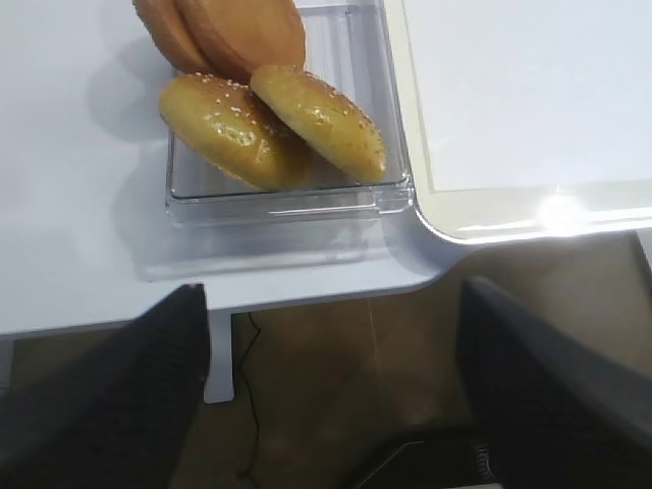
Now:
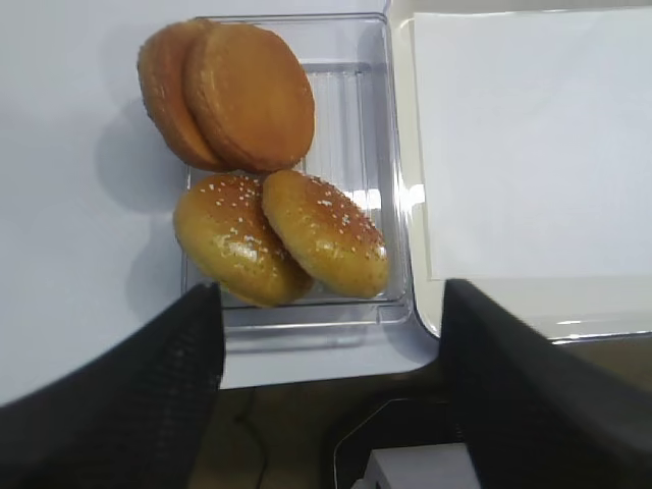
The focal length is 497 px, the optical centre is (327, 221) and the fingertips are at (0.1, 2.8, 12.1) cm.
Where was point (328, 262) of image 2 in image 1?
[318, 120]
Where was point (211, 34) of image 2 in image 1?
out of view
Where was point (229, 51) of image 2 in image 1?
out of view
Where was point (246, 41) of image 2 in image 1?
out of view
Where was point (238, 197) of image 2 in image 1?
[226, 82]
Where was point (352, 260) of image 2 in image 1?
[345, 123]
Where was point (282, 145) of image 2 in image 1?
[272, 57]
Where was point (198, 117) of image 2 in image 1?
[186, 14]
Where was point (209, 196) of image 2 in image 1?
[195, 77]
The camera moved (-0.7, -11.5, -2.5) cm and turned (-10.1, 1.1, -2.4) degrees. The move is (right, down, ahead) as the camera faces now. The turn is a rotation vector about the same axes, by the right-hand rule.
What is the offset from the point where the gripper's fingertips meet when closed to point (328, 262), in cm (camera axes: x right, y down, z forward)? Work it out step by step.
Match in image 1: (318, 120)
Lens distortion: small
Without the rotation = (318, 120) rotated by (10.1, -1.1, 2.4) degrees = (314, 24)
Shift in y = 24 - 262 = -238 px
Pixels from centre = 24 - 221 = -197 px
Depth = (focal length * move down - pixels from centre * move ahead) / shift = (497 * (-11.5) - (-197) * (-2.5)) / (-238) = (-5715.5 - 492.5) / (-238) = -6208 / (-238) = 26.1 cm
Right of the camera = (x - centre x) * depth / focal length = (328 - 327) * 26.1 / 497 = 0.1 cm
Down from the camera = (y - centre y) * depth / focal length = (262 - 221) * 26.1 / 497 = 2.2 cm
Offset = (right, down, depth) - fingertips = (0.1, 2.2, 26.1) - (0.1, 2.8, 12.1) = (0.0, -0.6, 14.0) cm
If I closed now, would that point be between the fingertips? no
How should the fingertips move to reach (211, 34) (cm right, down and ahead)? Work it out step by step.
Match in image 1: out of view, so can't triangulate
Depth ~ 29.7 cm
Right of the camera ~ -6.8 cm
Down from the camera ~ -11.1 cm
Offset = (right, down, depth) - fingertips = (-6.8, -11.1, 29.7) - (0.1, 2.8, 12.1) = (-6.9, -13.9, 17.6) cm
If I closed now, would that point be between the fingertips? no
